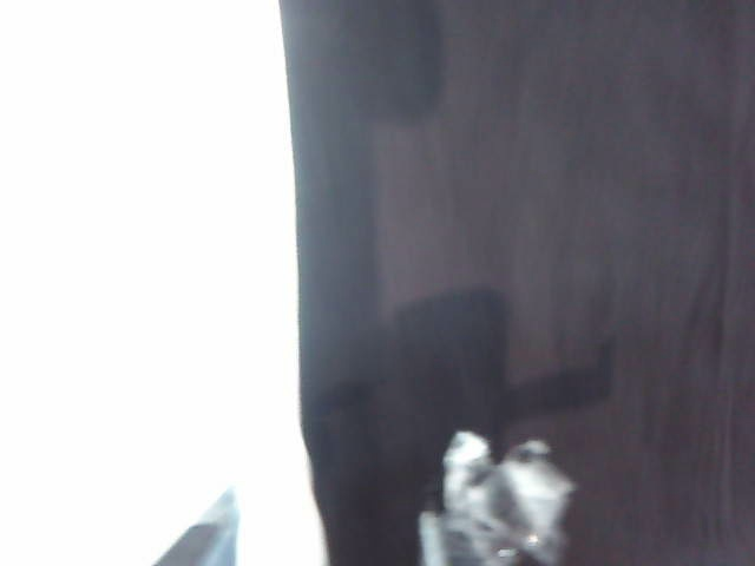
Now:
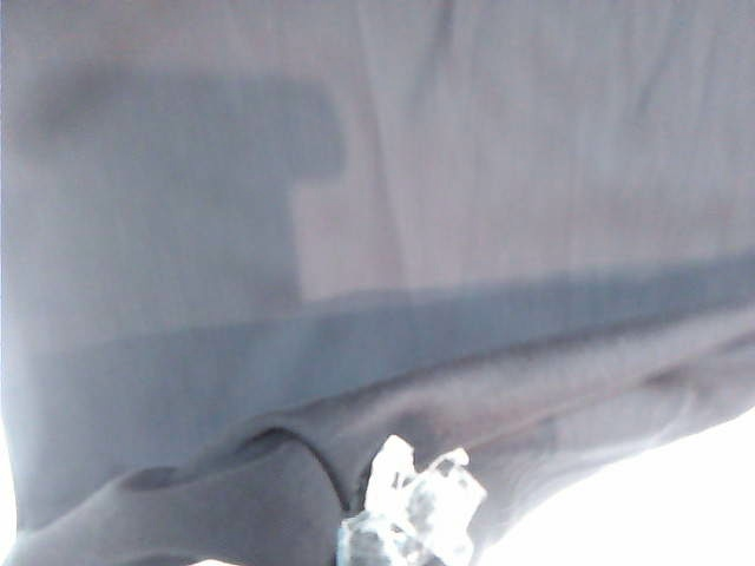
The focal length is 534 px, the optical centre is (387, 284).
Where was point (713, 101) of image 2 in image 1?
out of view
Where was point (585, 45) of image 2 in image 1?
out of view
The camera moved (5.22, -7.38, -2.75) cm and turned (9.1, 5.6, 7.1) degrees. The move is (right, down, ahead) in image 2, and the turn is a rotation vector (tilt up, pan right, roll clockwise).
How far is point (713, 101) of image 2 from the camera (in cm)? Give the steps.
Match in image 1: out of view, so can't triangulate
Depth ≈ 25.9 cm
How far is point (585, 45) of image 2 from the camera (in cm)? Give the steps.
Match in image 1: out of view, so can't triangulate
Depth ≈ 22.0 cm
